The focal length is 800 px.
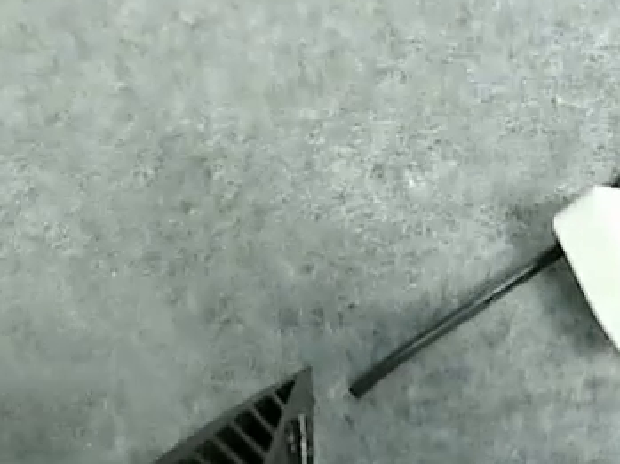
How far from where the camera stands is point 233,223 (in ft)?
0.96

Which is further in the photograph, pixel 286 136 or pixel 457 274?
pixel 286 136

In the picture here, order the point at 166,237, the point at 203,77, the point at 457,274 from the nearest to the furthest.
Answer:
the point at 457,274, the point at 166,237, the point at 203,77

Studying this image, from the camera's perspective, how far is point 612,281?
22.8cm

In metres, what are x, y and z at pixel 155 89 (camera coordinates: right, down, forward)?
(-0.062, -0.057, 0.331)

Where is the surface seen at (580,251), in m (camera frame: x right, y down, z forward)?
(0.081, 0.006, 0.236)

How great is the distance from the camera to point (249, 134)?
0.31 meters

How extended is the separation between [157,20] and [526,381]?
0.706 ft

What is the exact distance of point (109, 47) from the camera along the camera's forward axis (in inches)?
13.65

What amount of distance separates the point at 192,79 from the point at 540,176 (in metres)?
0.14

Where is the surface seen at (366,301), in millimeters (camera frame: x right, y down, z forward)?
(19, 23, 268)

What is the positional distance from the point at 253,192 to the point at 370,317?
6.8cm

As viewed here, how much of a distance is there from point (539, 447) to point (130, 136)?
19.3cm

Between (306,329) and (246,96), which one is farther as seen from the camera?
(246,96)

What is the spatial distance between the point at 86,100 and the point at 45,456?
14.5 centimetres

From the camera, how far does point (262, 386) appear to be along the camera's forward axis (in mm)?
262

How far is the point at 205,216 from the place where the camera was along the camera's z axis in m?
0.30

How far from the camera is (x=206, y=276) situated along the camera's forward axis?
285 millimetres

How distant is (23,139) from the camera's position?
0.33 metres

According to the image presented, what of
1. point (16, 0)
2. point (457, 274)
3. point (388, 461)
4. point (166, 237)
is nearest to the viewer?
point (388, 461)

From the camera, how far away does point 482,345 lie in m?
0.25

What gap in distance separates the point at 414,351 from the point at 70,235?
138 millimetres

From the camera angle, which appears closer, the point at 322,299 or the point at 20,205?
the point at 322,299
